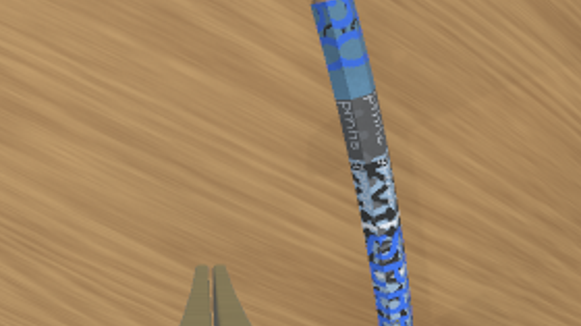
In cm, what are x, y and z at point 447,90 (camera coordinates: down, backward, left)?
(-2.0, -13.1, -4.4)

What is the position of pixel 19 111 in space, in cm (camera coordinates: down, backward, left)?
(-1.3, -11.2, 6.9)

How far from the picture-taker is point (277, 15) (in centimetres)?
11.7

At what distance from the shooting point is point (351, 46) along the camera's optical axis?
112 mm

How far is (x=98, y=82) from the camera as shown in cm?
11.4

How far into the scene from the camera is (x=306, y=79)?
4.85 inches

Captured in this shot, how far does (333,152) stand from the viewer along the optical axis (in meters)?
0.130

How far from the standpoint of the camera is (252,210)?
131mm

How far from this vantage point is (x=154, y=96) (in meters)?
0.117

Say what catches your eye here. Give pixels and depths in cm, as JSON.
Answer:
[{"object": "pencil", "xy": [368, 175], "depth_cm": 12.3}]

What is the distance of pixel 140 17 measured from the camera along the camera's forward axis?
111 mm
